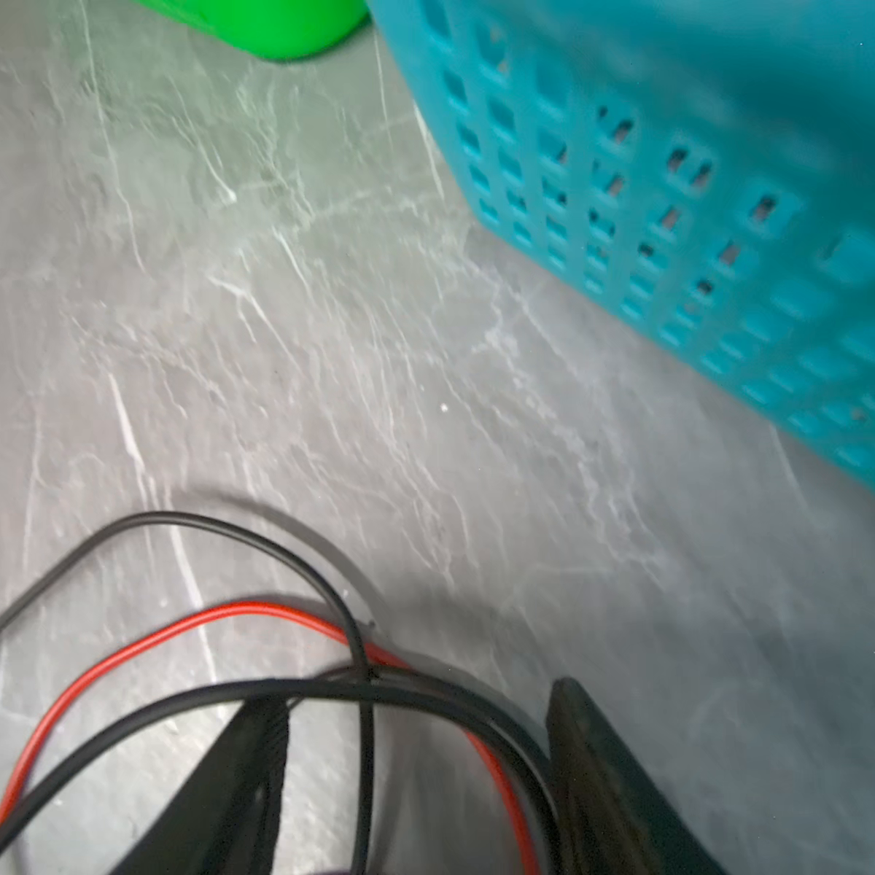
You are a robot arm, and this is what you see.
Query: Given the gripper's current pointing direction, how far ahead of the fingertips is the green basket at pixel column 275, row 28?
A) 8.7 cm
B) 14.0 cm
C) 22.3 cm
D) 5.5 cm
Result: B)
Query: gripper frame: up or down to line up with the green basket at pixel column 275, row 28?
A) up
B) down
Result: A)
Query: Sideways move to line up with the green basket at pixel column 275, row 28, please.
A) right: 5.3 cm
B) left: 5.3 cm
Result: B)
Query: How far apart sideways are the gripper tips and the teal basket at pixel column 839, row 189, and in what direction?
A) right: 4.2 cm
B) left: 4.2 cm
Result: A)
